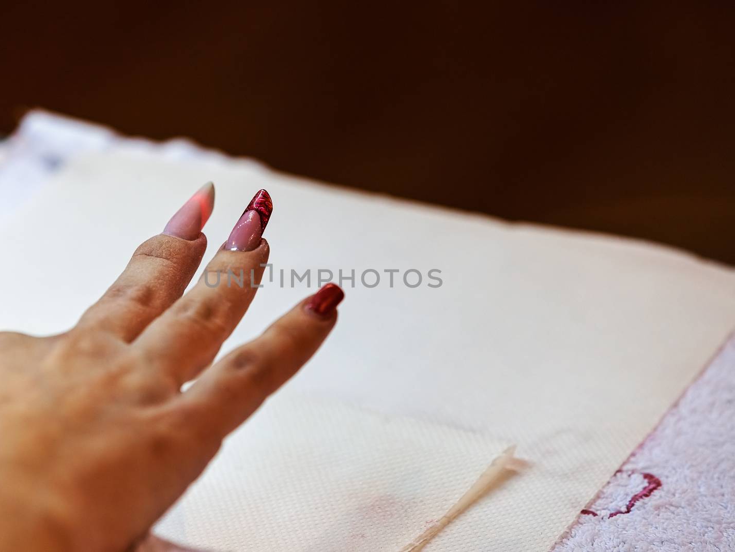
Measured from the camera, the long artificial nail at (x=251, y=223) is 0.40 meters away.
